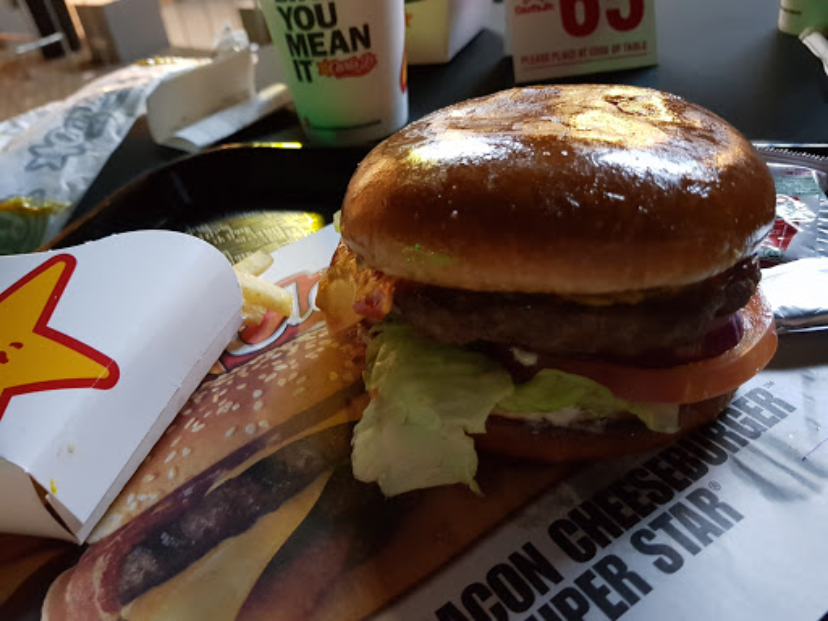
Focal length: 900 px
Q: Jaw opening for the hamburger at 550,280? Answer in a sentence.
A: It measures about 112 mm.
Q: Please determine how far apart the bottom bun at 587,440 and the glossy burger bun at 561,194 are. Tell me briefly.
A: Roughly 68 mm.
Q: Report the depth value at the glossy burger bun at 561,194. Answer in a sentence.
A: It's 213 mm away.
